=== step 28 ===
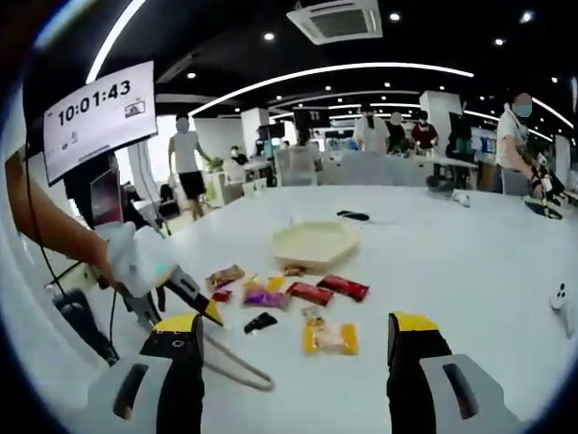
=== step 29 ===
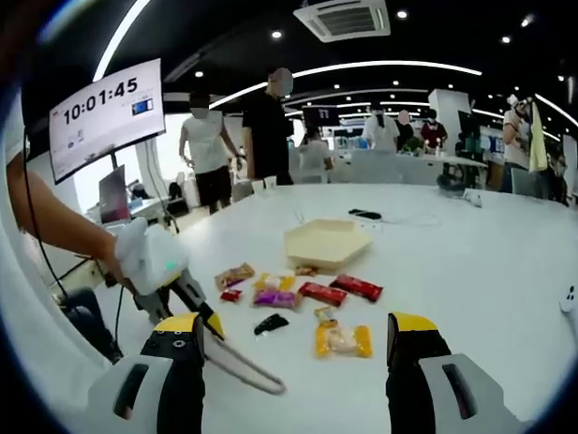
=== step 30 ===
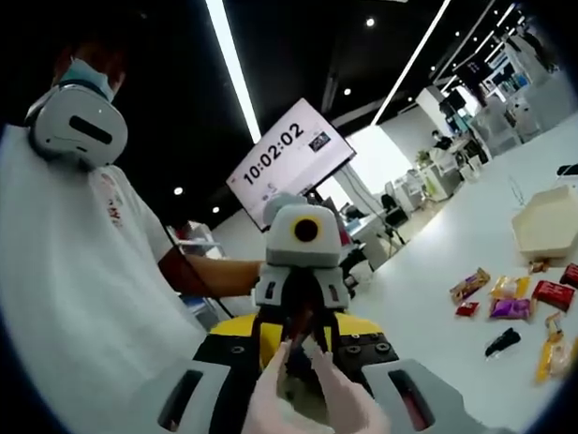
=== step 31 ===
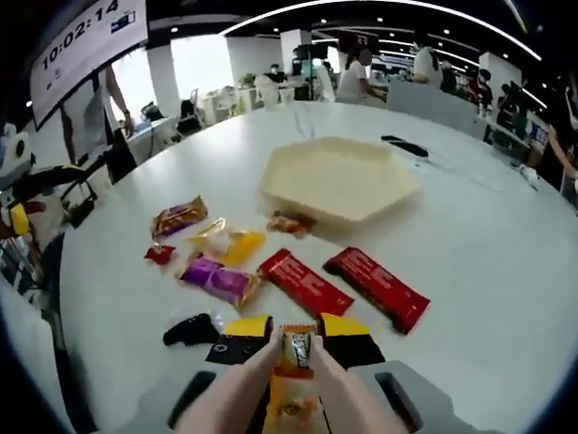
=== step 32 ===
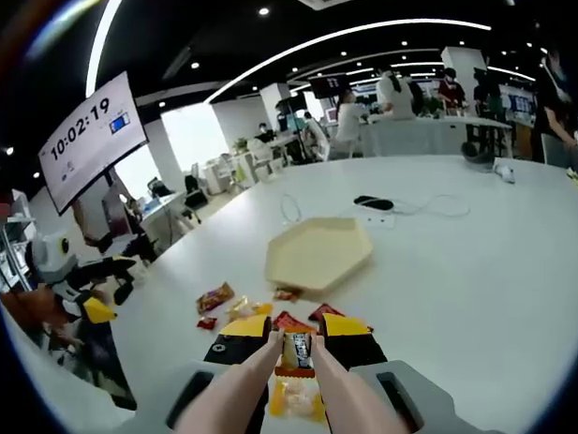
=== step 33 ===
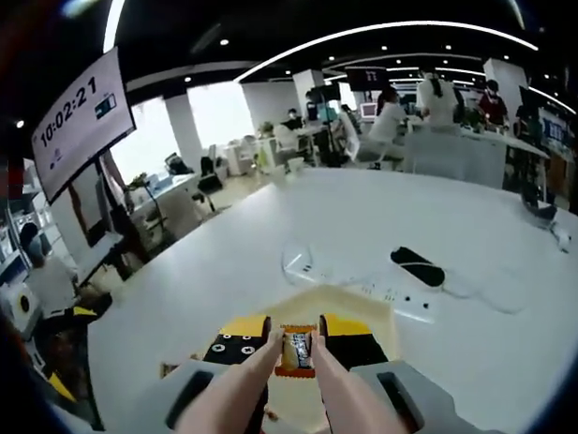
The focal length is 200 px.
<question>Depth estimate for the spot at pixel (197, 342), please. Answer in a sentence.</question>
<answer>It's about 0.27 m away.</answer>
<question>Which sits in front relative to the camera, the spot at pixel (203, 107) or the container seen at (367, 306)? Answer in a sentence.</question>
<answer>The container seen at (367, 306) is closer to the camera.</answer>
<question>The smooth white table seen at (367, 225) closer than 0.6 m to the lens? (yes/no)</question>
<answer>Yes</answer>
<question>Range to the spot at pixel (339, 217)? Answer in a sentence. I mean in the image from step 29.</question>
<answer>The depth is 0.65 m.</answer>
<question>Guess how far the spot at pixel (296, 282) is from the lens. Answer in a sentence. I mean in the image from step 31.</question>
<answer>It's roughly 0.15 m from the lens.</answer>
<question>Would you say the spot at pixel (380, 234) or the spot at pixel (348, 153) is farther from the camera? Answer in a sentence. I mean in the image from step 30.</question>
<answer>I think the spot at pixel (380, 234).</answer>
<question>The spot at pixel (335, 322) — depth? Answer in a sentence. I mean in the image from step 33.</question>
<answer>I'd say 0.09 m.</answer>
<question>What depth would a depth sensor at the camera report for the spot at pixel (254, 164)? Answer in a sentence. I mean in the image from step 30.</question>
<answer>It's 0.95 m away.</answer>
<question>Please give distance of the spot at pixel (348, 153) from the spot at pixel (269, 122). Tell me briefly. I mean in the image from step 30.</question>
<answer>Best guess: 2.87 m.</answer>
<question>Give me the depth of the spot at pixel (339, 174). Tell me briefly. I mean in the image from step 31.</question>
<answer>Close to 0.28 m.</answer>
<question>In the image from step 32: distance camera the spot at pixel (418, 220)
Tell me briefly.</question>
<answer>Looks like 0.38 m.</answer>
